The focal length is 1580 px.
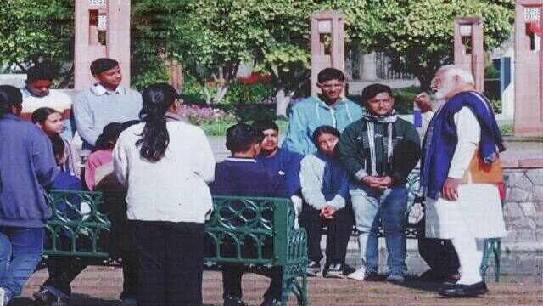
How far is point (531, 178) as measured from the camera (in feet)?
54.0

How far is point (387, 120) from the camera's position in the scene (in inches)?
449

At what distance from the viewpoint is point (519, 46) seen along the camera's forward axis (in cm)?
3338

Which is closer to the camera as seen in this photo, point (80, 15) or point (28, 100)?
point (28, 100)

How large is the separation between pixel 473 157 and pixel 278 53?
3571 cm

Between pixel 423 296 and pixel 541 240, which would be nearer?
pixel 423 296

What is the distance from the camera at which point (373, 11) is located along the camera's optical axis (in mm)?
47719

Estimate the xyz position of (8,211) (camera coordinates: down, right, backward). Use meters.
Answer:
(0.34, -1.53, -9.18)

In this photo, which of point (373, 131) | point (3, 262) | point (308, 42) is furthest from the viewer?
point (308, 42)

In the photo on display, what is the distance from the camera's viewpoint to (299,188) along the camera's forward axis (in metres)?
11.8

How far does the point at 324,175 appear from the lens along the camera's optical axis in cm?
1178

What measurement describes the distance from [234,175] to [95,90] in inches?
83.9

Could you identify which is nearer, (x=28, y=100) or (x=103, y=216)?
(x=103, y=216)

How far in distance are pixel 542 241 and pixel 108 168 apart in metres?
7.38

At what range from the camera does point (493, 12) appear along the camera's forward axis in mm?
48094

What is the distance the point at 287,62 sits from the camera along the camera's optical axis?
4638 centimetres

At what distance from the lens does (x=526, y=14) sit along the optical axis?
33062mm

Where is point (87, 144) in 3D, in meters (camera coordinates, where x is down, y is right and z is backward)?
(-0.06, -1.31, -11.34)

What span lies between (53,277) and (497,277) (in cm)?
374

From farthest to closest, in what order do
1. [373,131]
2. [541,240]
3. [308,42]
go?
1. [308,42]
2. [541,240]
3. [373,131]

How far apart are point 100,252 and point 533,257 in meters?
6.54

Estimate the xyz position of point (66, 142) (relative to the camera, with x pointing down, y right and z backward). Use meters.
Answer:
(-0.07, -1.38, -10.70)

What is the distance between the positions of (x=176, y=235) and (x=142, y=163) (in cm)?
43
